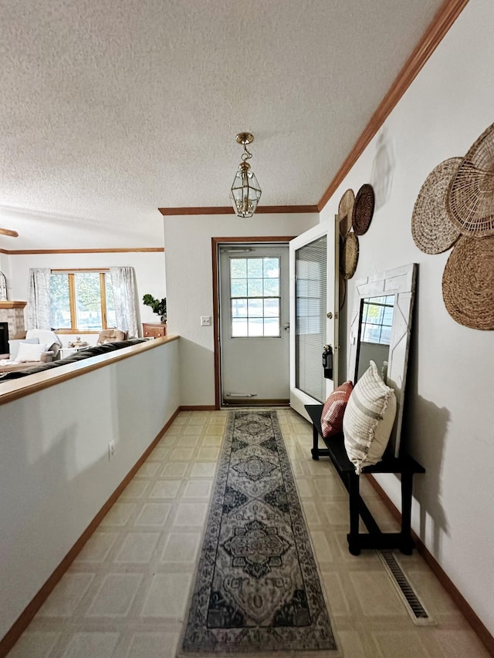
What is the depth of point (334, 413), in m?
1.77
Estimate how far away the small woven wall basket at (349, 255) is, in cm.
227.0
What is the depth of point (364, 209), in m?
1.97
